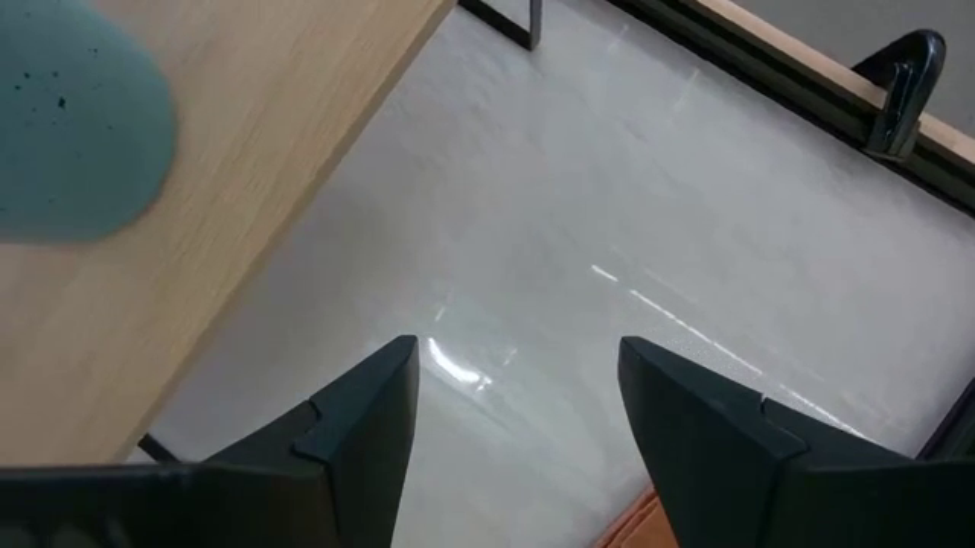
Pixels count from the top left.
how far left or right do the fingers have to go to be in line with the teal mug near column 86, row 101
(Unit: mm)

144mm left

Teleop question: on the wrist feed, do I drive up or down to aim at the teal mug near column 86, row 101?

up

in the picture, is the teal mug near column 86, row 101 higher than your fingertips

yep

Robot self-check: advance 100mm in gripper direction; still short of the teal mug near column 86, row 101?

nope

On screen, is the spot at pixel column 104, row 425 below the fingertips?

yep

